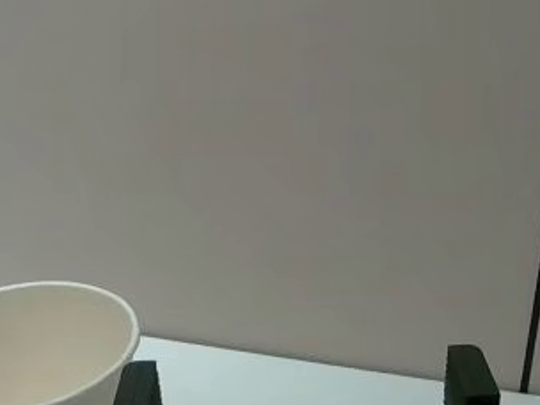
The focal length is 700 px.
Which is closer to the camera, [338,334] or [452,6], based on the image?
[452,6]

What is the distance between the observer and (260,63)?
0.38m

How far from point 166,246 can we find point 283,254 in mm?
78

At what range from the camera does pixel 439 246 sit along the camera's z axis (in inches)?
15.56

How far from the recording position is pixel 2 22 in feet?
1.37

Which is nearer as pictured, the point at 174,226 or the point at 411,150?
the point at 411,150

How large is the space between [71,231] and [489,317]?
27.0cm

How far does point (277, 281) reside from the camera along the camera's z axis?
17.23 inches

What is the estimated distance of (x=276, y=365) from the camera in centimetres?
45.5

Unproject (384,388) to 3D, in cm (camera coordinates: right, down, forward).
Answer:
(6.9, 11.2, 42.6)

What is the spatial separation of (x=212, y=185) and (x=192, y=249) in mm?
48

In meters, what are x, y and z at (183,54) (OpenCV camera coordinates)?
(-0.048, -0.084, 0.393)

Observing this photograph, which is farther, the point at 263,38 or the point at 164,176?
the point at 164,176

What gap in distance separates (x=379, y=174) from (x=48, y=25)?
0.21 meters

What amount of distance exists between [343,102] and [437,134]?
5.3cm

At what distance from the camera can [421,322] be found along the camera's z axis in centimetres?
41.9

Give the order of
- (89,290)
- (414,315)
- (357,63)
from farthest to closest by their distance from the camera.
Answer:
(414,315) → (357,63) → (89,290)

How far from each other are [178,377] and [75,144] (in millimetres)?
159

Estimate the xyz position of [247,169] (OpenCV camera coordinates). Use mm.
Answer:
(-13, -20, 412)

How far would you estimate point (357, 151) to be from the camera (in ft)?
1.27

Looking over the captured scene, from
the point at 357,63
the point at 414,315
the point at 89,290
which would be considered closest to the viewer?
the point at 89,290

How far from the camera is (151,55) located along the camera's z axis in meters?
0.40

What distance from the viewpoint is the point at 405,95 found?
0.37 meters
